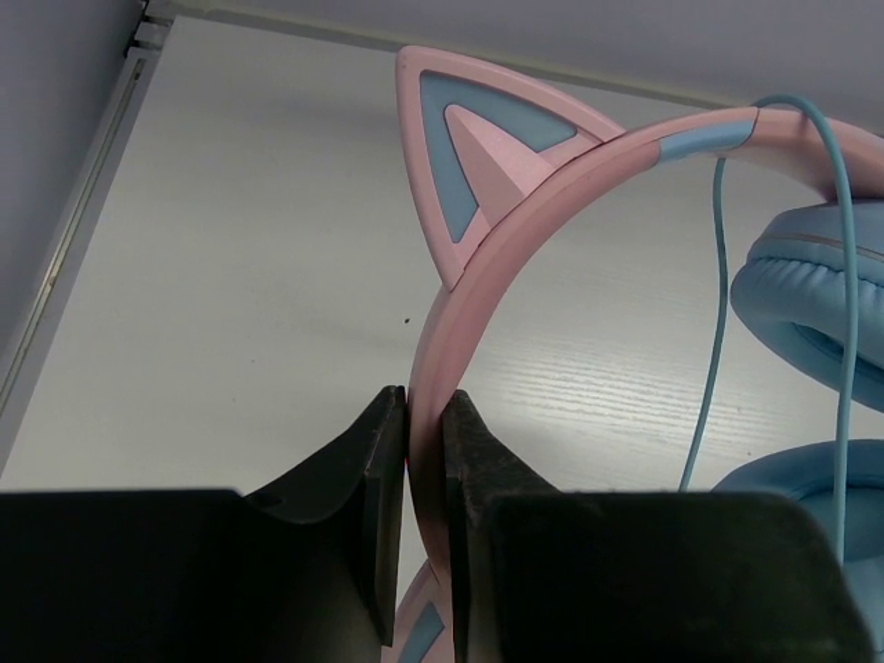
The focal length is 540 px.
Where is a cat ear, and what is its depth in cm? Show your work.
Pixel: (489, 131)
Edges: (398, 58), (524, 196)
Span in the image = √((524 - 398)² + (196 - 58)²) = 187 px
True span ≈ 4.1 cm
Distance from the camera = focal length · true span / span in the image = 540 · 4.1 / 187 = 11.8 cm
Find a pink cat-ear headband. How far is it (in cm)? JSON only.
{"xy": [507, 155], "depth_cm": 12.1}
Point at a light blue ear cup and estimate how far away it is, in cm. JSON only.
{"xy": [788, 293], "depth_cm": 14.2}
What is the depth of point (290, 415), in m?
0.418
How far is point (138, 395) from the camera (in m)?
0.418
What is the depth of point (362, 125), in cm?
48.1
